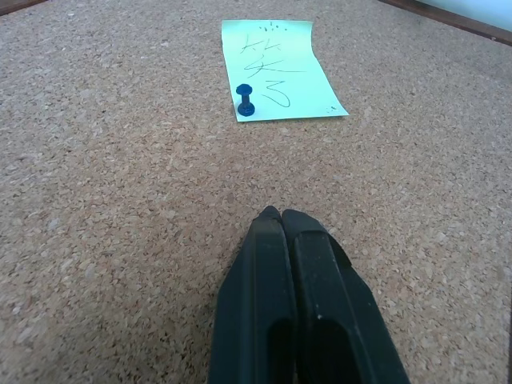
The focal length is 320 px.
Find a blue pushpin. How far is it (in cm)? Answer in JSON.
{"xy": [244, 90], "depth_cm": 12.9}
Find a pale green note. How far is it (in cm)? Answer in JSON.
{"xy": [269, 56], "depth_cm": 16.9}
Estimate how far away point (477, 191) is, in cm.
12.7
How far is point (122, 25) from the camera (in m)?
0.171
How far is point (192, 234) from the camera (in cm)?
10.0
